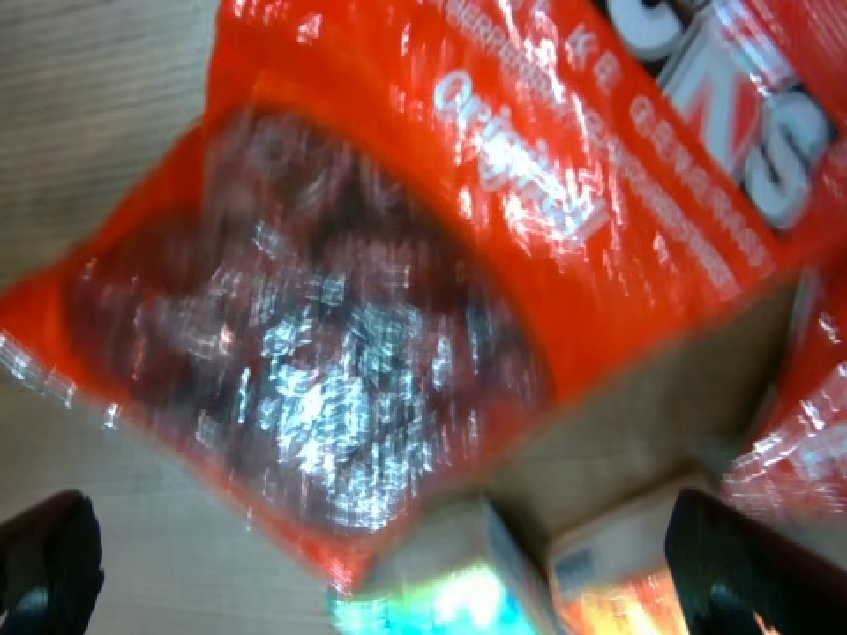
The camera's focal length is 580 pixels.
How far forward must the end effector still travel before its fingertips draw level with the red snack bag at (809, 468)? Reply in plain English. The forward distance from the fingertips along the gripper's pointing direction to the red snack bag at (809, 468) is 2.6 cm.
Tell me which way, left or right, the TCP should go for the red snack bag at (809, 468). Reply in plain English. To line up with the red snack bag at (809, 468), the gripper must shift right.
